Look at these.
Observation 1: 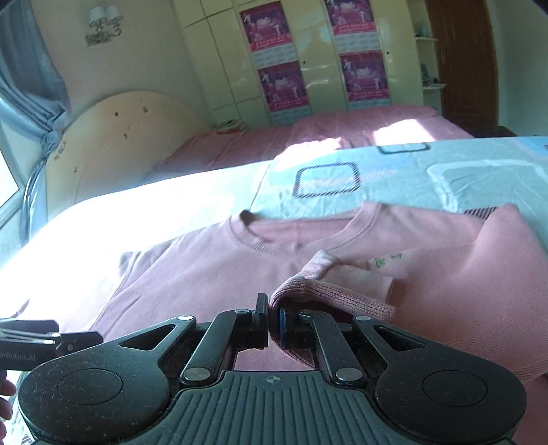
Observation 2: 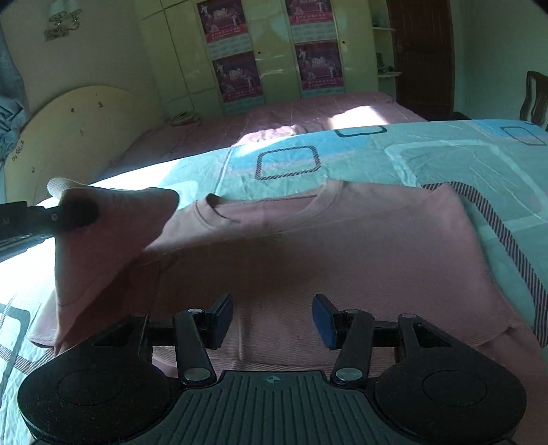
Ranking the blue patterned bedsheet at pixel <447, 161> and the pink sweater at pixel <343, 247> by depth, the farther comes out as the blue patterned bedsheet.
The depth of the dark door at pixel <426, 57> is 85.8 inches.
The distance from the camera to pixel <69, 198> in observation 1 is 40.2 inches.
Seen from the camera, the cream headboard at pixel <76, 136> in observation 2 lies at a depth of 45.9 inches.
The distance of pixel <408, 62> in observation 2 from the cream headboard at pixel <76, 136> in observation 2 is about 126.7 inches.
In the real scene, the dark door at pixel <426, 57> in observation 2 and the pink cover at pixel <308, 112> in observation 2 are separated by 85.2 inches, point to point.
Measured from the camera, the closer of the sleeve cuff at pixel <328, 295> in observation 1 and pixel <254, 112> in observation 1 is the sleeve cuff at pixel <328, 295> in observation 1.
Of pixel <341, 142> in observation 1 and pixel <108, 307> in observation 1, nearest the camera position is pixel <108, 307> in observation 1.
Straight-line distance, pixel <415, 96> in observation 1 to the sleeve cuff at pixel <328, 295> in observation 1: 101.4 inches.
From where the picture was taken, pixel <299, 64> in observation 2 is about 80.7 inches away.
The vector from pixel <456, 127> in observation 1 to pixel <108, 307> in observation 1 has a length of 59.6 inches.
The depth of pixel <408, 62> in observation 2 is 88.6 inches.
